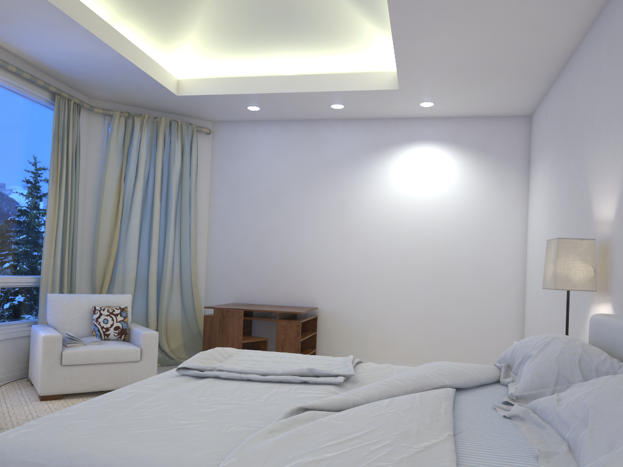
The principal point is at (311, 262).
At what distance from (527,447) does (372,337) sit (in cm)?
387

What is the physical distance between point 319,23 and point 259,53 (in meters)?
0.62

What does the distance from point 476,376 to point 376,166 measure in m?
3.41

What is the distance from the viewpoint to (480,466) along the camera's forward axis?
1.28 meters

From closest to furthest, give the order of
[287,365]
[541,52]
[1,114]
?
[287,365]
[541,52]
[1,114]

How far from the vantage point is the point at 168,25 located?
4338mm

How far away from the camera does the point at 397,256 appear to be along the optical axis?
17.3ft

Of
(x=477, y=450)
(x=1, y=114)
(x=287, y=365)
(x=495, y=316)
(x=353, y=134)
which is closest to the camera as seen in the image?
(x=477, y=450)

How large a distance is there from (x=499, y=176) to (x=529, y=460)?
4.16 meters

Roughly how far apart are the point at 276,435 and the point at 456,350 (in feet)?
13.4

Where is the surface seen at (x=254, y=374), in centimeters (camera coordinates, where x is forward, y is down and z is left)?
(203, 42, 22)

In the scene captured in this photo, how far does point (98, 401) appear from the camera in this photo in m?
1.69

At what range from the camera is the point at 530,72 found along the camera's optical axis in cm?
399

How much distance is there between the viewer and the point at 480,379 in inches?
87.7

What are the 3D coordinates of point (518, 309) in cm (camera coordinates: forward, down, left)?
(503, 44, -193)

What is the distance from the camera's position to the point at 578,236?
10.9 ft

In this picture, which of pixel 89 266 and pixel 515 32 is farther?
pixel 89 266

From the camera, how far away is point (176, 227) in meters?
5.42

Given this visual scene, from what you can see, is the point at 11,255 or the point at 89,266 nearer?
the point at 11,255

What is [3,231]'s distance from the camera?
4198 mm

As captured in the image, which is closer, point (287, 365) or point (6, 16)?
point (287, 365)

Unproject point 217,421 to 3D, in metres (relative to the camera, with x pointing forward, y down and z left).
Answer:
(1.50, 0.44, 0.26)

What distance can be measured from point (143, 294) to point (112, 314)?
1056mm
